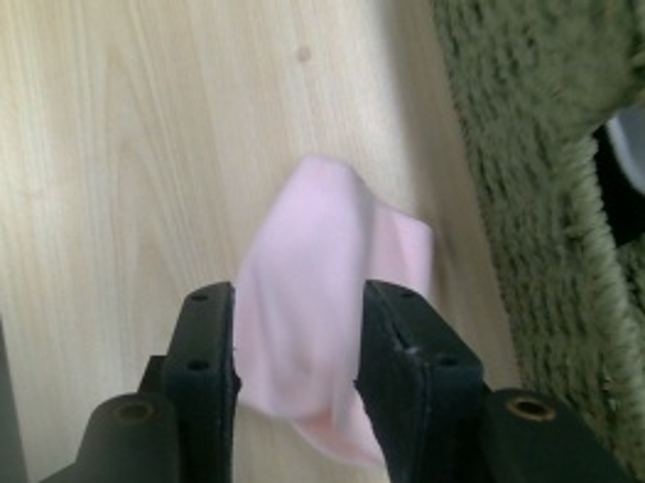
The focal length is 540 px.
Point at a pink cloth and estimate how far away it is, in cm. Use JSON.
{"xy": [322, 305], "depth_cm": 19.9}
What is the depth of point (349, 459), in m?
0.20
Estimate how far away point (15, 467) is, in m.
0.32
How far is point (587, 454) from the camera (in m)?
0.06
